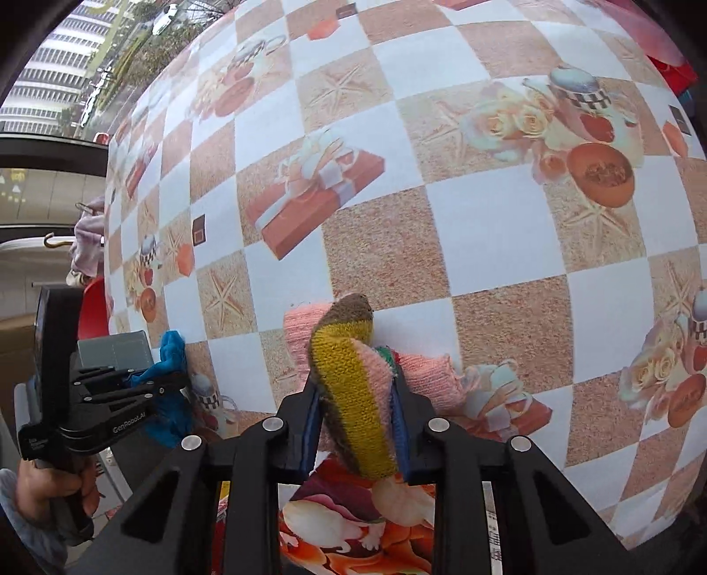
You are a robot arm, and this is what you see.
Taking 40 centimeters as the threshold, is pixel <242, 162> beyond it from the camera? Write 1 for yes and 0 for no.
0
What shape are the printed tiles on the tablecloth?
Squares, in a checkered pattern.
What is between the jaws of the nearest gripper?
A knitted item with yellow, pink and brown areas is between the jaws of the nearest gripper.
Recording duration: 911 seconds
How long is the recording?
The recording is 911 seconds long.
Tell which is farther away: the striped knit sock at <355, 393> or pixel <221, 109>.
Pixel <221, 109>
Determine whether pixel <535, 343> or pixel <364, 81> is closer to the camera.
Pixel <535, 343>
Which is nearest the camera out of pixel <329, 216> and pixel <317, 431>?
Pixel <317, 431>
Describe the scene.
A black gripper holds a knitted item with yellow, pink and brown areas over a table with a checkered, printed cover. On the left, a hand holds another black gripper with a blue cloth at its jaws. Buildings and greenery can be seen outside at the top left.
